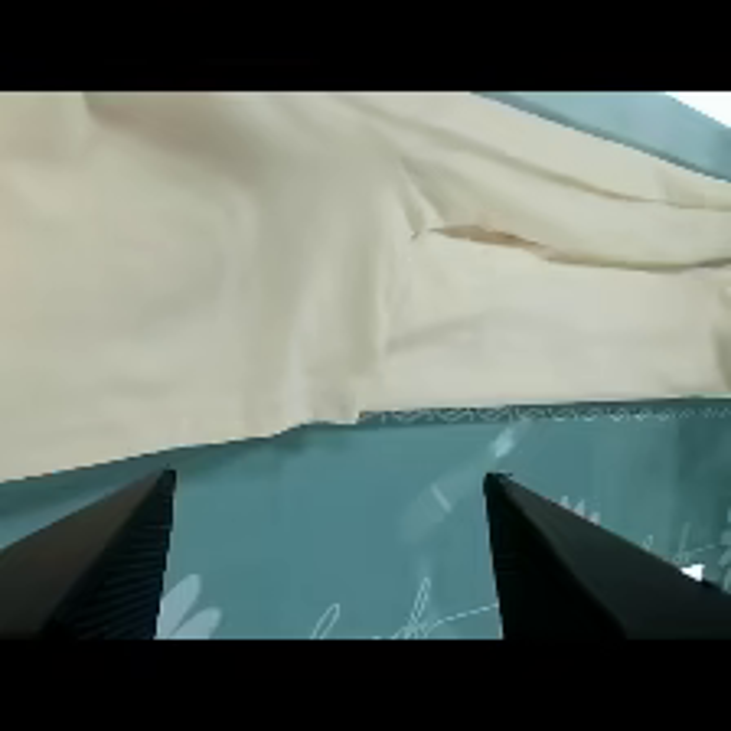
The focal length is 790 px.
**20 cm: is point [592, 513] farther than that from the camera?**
yep

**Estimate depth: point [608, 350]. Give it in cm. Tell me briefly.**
Around 52.5 cm.

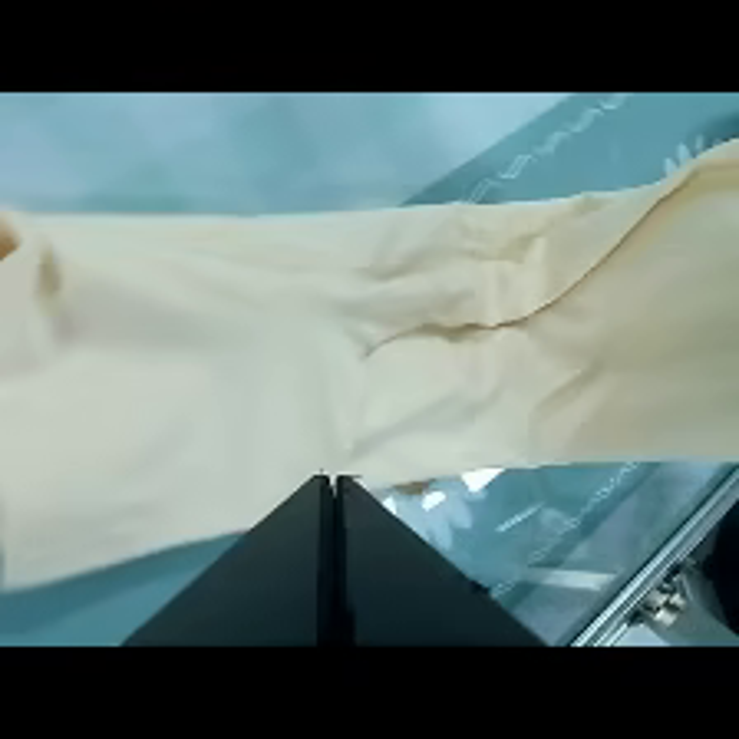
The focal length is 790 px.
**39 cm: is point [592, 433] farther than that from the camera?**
yep

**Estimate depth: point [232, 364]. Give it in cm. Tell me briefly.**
Around 39.1 cm.

